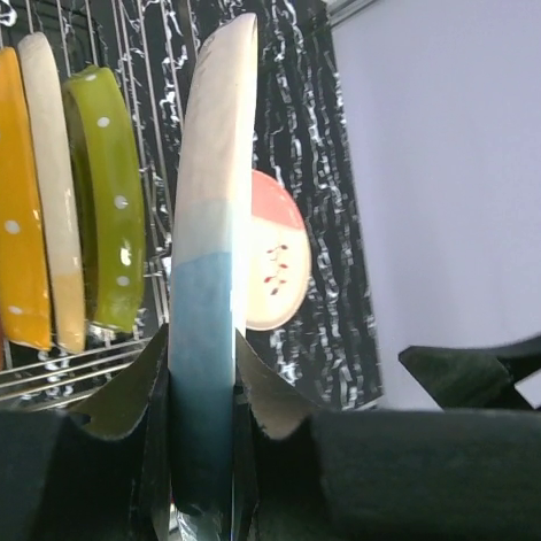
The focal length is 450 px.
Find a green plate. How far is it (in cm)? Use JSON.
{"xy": [109, 198], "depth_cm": 25.0}
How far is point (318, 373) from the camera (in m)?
0.660
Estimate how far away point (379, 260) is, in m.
0.785
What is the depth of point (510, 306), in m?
0.646
